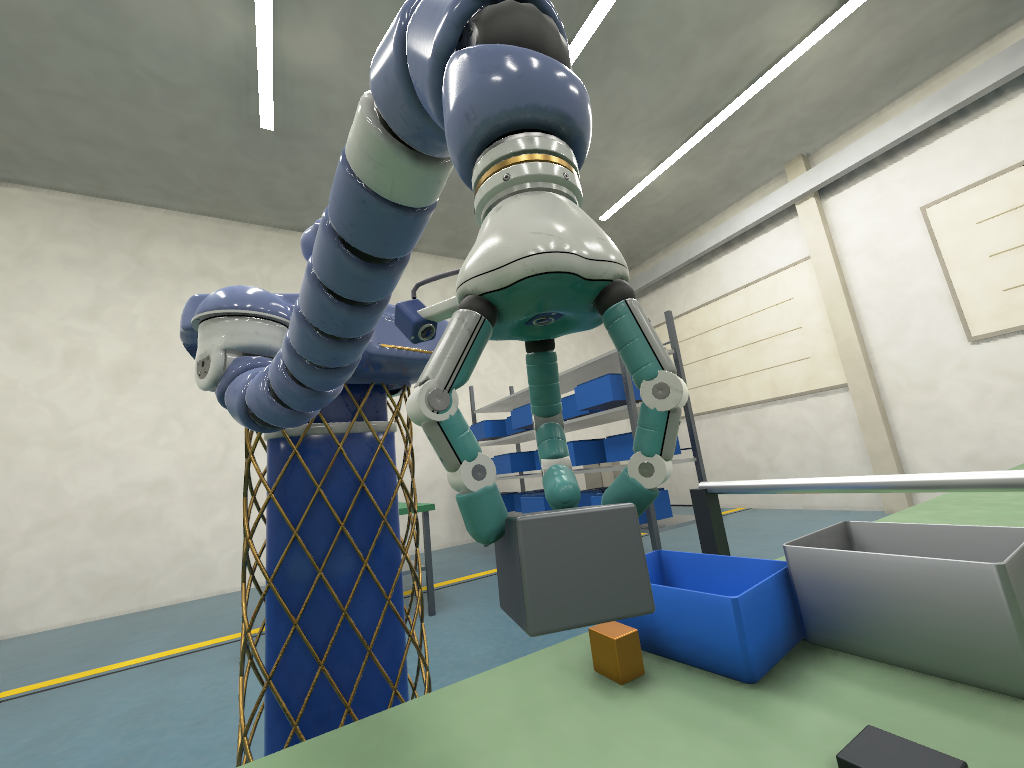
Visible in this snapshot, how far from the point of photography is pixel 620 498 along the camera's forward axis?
0.177 meters

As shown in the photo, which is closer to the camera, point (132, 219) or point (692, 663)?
point (692, 663)

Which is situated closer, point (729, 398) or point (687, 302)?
point (729, 398)

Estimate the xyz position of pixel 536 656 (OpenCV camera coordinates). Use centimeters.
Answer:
(3.4, 38.3, 57.2)

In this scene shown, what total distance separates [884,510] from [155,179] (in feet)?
32.758

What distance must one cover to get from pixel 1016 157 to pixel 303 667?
7297 millimetres

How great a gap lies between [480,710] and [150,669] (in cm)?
371.4

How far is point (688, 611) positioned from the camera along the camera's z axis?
49.9 centimetres

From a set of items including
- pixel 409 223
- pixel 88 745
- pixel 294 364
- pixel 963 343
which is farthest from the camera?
pixel 963 343

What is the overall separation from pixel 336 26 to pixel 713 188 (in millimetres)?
5509

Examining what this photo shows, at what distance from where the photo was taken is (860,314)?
539.3cm

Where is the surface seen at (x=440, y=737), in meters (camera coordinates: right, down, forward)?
(-0.073, 0.363, 0.418)

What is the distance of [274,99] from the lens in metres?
4.161

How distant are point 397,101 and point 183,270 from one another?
6.820 m

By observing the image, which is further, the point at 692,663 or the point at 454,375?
the point at 692,663

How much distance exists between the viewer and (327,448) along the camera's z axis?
1.039 meters

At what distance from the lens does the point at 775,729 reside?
0.373 m

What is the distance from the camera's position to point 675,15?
149.88 inches

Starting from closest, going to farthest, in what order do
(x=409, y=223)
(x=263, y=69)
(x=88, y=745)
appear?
(x=409, y=223), (x=88, y=745), (x=263, y=69)

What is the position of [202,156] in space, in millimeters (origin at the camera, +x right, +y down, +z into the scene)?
(-3602, -2648, 4738)

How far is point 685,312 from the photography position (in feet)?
25.177

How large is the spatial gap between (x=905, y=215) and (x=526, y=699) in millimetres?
7062

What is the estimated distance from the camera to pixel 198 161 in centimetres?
480.0
